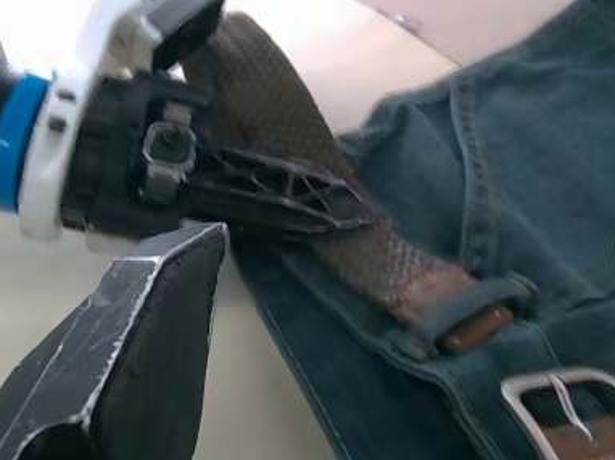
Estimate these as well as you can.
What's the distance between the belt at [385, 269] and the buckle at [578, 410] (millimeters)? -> 79 mm or so.
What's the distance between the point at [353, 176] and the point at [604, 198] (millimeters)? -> 112 mm or so.
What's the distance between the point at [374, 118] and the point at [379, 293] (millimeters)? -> 113 mm or so.
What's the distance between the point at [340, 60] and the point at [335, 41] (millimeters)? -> 22 mm or so.
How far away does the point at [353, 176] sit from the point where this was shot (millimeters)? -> Close to 256 mm.
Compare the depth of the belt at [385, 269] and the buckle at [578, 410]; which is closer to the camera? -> The buckle.
